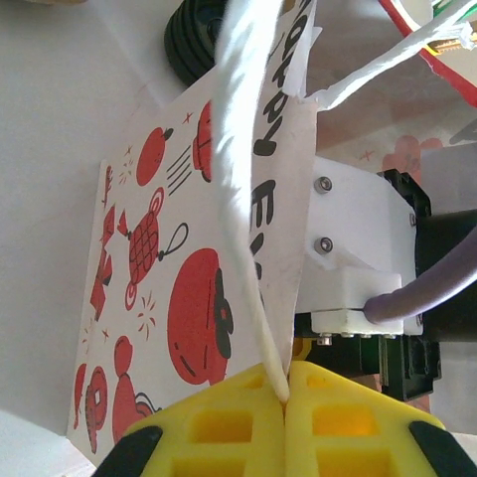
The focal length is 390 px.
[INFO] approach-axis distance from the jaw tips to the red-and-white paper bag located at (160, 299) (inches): 3
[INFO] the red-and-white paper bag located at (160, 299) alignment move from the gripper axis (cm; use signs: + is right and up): [-6, -3]
